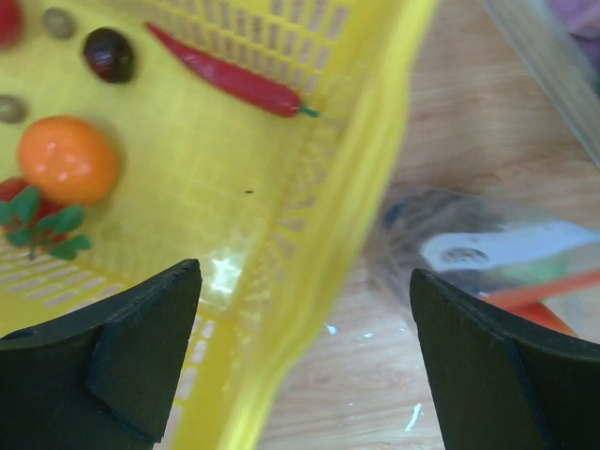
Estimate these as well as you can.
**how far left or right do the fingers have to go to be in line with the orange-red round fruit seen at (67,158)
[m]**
0.219 metres to the left.

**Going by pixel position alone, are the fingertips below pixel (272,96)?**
Yes.

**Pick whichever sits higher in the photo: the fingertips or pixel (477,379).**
The fingertips.

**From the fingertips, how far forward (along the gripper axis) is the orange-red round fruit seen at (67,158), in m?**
~0.172 metres.

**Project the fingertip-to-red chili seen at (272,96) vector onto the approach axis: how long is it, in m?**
~0.256 metres.

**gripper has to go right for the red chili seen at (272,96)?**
No.

